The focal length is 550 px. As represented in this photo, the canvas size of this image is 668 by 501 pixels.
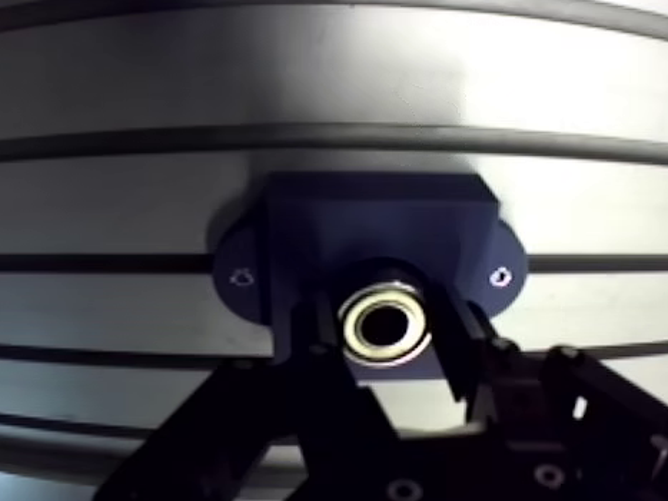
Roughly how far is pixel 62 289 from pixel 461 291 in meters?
0.159

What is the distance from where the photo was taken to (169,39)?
0.164 m

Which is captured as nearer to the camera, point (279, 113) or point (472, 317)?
point (472, 317)

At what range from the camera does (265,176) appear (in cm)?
19.0

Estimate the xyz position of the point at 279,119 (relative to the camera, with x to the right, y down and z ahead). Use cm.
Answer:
(-1.8, -4.4, 18.0)

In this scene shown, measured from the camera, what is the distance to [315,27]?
165 mm

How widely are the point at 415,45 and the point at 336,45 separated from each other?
0.084ft

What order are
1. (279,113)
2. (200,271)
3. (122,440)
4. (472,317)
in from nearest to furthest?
1. (472,317)
2. (279,113)
3. (200,271)
4. (122,440)

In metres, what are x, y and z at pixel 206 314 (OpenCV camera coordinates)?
(-0.051, 0.026, 0.218)

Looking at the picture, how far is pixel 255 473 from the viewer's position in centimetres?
26.8

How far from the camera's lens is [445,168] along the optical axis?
191mm

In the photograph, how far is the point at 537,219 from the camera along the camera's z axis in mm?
202

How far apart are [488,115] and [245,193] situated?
9.0 centimetres

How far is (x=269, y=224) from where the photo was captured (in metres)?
0.171

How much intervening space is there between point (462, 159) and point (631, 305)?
114 mm

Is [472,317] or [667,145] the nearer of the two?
[472,317]

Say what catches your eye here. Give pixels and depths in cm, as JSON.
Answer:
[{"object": "housing", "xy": [379, 216], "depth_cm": 17.4}, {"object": "bearing", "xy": [386, 324], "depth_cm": 18.4}]

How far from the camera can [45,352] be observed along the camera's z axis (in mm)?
232
